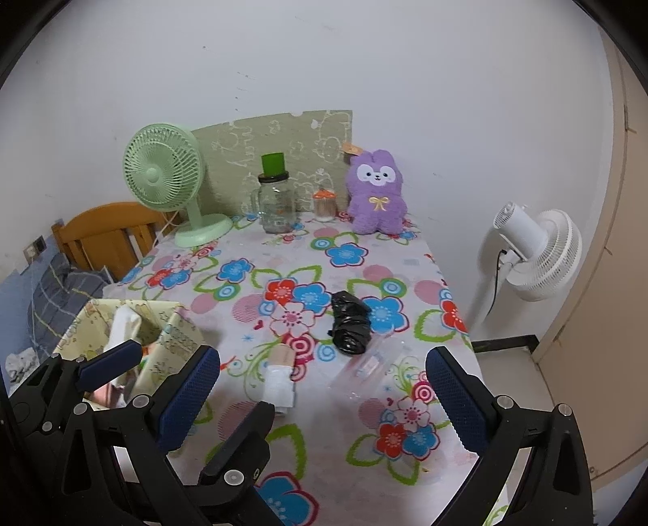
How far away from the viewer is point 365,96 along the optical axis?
499mm

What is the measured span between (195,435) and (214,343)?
141mm

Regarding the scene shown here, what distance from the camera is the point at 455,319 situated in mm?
335

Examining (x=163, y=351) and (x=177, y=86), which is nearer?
(x=163, y=351)

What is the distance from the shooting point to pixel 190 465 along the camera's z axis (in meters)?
0.18

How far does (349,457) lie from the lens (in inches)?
7.73

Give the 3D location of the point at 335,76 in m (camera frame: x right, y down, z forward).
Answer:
(0.035, -0.499, 0.472)

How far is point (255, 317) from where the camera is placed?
36.4 cm

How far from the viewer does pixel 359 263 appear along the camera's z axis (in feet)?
1.53

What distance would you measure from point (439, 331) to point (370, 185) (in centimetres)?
35.9

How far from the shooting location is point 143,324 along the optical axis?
0.26 metres

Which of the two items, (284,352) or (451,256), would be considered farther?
(451,256)

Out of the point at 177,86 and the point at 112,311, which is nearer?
the point at 112,311

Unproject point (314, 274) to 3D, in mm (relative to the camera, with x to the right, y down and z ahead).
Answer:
(-12, -4, 445)

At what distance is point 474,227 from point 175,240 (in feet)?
2.92

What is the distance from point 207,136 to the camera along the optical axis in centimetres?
57.4

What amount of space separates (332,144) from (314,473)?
66.7 centimetres

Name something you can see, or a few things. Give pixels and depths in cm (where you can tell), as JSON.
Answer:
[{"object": "purple plush rabbit", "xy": [376, 194], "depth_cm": 52.9}, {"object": "small orange-capped jar", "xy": [325, 206], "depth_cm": 60.3}, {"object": "green desk fan", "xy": [166, 178], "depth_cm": 42.5}, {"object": "counter", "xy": [364, 259], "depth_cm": 47.8}, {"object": "crumpled black bag roll", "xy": [350, 323], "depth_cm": 30.5}, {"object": "clear plastic wrapper", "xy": [372, 368]}]
